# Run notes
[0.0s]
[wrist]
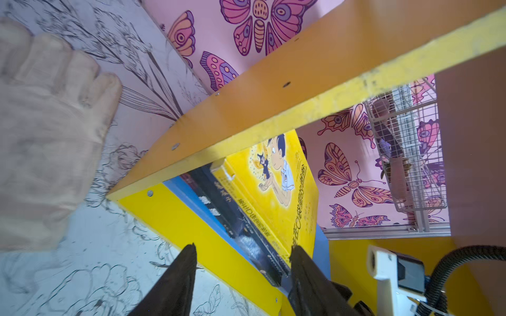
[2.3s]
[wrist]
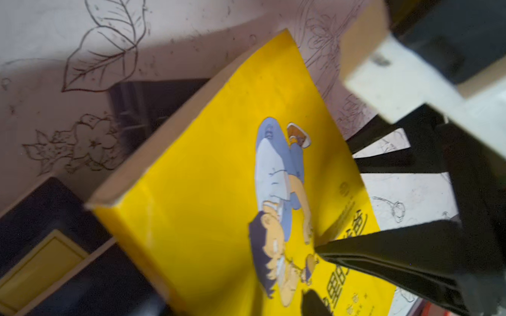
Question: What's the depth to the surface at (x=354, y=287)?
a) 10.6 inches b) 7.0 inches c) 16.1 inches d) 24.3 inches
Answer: b

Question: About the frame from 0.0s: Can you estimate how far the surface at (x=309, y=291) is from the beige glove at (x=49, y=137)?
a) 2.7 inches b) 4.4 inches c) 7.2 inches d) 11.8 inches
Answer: d

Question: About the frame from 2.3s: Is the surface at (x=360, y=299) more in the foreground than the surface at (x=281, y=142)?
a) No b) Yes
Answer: a

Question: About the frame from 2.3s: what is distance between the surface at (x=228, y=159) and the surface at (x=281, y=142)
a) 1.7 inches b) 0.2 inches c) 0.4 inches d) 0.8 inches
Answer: a

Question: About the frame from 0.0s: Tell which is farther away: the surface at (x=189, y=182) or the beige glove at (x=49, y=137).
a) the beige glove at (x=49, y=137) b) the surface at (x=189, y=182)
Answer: a

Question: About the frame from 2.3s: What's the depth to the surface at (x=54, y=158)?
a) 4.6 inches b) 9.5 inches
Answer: a

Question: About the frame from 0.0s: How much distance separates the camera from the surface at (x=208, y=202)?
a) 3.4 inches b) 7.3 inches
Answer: b

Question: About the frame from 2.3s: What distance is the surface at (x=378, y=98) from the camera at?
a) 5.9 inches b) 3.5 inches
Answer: b

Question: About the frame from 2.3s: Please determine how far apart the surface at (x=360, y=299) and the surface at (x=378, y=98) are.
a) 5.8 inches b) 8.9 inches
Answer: a

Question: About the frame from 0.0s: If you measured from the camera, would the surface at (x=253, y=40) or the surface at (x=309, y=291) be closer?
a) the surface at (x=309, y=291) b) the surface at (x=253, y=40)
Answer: a

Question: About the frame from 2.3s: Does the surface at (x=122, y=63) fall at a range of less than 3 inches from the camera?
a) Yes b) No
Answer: b

